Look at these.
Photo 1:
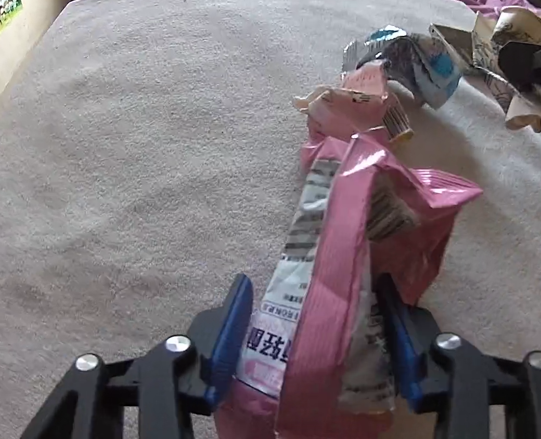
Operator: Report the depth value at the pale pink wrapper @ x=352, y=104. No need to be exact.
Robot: About 137 millimetres
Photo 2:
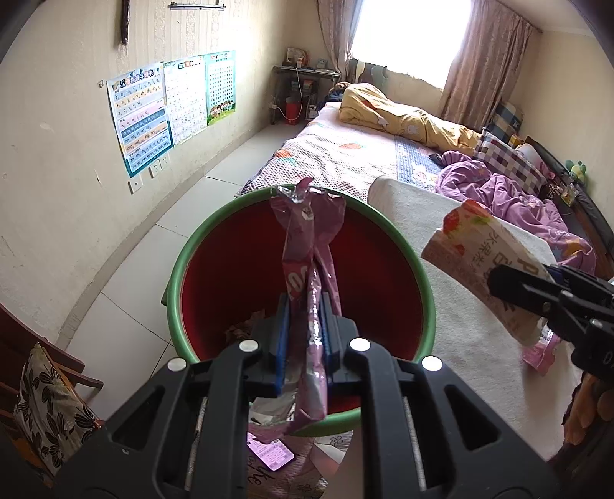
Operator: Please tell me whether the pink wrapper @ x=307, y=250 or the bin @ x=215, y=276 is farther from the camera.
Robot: The bin
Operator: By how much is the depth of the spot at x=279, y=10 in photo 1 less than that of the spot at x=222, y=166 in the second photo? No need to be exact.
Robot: 1594 millimetres
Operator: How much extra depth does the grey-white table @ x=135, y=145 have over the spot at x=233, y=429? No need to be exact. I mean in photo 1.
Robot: About 80 millimetres
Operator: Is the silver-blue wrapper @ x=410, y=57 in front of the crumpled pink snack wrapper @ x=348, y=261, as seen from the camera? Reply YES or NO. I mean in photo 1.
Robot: NO
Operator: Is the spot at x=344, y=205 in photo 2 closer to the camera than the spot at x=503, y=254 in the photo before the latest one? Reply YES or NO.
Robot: YES
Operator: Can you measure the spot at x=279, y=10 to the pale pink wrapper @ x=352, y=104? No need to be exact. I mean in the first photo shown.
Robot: About 179 millimetres
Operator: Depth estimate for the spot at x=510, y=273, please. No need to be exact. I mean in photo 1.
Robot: About 137 millimetres
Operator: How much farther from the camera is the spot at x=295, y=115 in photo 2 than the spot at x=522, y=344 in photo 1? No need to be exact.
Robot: 2403 millimetres
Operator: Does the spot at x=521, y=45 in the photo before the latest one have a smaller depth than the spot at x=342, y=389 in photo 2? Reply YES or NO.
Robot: NO
